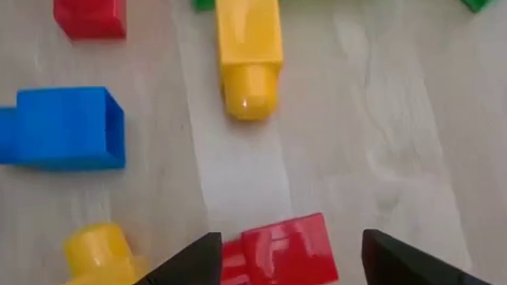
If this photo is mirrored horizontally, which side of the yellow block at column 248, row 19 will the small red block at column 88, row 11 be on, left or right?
right
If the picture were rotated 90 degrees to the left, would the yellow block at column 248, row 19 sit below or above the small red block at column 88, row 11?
above
